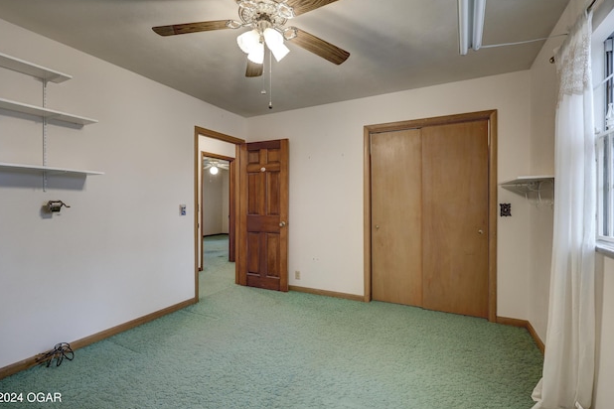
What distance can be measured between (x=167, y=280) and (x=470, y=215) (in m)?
3.40

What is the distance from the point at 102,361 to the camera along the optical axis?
7.58ft

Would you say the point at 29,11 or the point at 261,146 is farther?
the point at 261,146

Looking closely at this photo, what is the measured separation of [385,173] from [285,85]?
155 centimetres

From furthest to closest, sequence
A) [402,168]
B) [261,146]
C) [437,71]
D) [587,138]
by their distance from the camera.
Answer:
[261,146]
[402,168]
[437,71]
[587,138]

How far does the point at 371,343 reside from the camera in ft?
8.55

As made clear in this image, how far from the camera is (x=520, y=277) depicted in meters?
2.98

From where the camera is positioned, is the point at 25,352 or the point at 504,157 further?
the point at 504,157

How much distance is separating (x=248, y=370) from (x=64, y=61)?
9.46 feet

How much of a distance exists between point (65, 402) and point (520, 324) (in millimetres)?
3799

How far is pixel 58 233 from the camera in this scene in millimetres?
2402

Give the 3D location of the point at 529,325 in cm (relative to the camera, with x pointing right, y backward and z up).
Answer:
(212, -286, -115)

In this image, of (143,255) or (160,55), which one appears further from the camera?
(143,255)

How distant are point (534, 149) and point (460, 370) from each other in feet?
6.79

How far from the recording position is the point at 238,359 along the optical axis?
7.67 ft

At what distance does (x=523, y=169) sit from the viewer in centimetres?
295

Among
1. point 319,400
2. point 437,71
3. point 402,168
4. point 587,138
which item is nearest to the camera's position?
point 587,138

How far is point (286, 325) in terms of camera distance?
9.86ft

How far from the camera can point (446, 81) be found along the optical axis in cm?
321

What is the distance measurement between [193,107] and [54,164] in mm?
1646

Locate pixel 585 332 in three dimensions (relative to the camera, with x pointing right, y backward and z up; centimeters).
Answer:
(143, -154, -65)

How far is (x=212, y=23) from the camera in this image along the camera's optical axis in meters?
1.72

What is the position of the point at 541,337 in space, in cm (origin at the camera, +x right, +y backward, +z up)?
(198, -252, -112)
